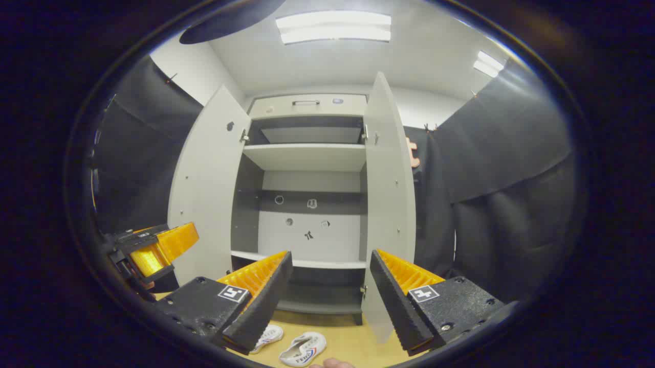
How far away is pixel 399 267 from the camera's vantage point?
105 millimetres

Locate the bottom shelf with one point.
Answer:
(302,263)

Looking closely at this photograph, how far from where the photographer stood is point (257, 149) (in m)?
0.566

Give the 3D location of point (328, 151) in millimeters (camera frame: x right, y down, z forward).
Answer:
(2, -151, 586)

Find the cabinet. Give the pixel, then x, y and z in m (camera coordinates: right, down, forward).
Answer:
[307,158], at (-0.086, -0.136, 0.655)

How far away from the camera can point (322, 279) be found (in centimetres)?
61.8

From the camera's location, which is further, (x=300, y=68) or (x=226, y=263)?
(x=300, y=68)

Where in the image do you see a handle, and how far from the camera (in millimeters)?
(306, 102), 598 millimeters

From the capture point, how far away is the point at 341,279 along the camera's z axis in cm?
61.6

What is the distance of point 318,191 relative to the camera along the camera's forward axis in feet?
2.514

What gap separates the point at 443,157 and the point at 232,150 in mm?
1347

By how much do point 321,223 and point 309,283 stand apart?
32.5 centimetres

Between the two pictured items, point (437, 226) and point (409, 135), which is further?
point (409, 135)

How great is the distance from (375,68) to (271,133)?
1509mm

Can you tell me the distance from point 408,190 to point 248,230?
63.4cm

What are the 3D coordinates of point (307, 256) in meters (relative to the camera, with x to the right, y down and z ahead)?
(-0.093, 0.354, 0.683)

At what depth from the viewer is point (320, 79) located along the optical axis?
1362 mm

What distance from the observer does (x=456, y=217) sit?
868 mm

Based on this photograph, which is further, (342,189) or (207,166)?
(342,189)

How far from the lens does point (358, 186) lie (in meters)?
0.766
